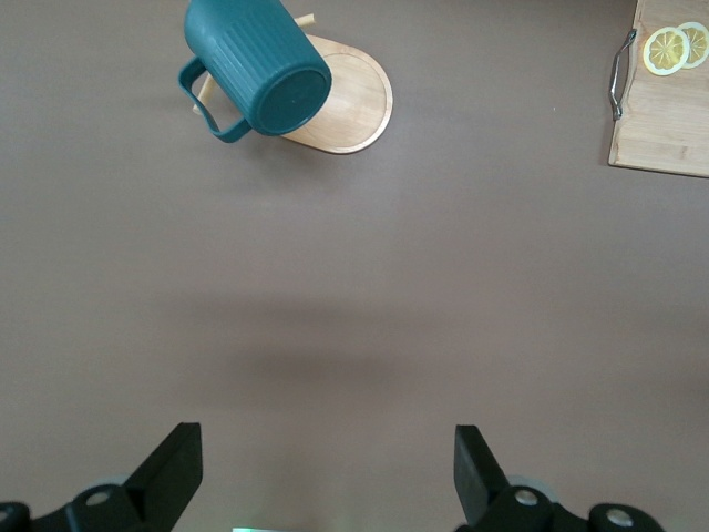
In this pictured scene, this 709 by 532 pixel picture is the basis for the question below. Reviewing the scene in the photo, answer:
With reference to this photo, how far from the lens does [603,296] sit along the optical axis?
0.64 m

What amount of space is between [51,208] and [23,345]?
0.652 ft

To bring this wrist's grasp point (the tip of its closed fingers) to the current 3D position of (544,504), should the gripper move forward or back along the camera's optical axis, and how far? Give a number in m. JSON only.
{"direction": "back", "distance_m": 0.063}

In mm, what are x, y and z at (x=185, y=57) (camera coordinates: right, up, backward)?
(-224, 277, -553)

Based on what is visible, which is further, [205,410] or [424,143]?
[205,410]

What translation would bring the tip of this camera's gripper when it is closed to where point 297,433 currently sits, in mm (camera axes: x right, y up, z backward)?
(-81, -184, -480)

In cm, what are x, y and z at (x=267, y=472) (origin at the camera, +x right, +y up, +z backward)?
(-13.8, -30.8, -65.2)

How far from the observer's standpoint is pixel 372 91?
566 mm

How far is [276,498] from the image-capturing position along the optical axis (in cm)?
66.0

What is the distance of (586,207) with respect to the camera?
61.5cm

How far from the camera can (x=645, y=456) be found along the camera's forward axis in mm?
685

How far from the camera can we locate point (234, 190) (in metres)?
0.58

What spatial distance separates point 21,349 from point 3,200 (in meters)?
0.21

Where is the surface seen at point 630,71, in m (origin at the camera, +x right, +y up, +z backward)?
(0.370, 0.270, -0.576)

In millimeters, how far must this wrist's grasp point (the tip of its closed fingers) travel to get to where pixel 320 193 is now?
460

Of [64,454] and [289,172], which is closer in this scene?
[289,172]

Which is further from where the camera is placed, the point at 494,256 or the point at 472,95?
the point at 494,256

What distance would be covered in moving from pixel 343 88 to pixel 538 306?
1.365ft

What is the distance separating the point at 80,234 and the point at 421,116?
0.49 meters

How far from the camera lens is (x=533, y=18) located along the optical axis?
57.0 centimetres

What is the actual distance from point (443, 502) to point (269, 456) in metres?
0.28

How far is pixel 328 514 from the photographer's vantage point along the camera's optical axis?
26.35 inches

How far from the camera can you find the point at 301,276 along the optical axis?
607mm

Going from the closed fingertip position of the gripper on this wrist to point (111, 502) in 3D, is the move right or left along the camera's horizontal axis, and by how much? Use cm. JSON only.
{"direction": "left", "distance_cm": 4.9}

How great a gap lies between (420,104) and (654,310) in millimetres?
468
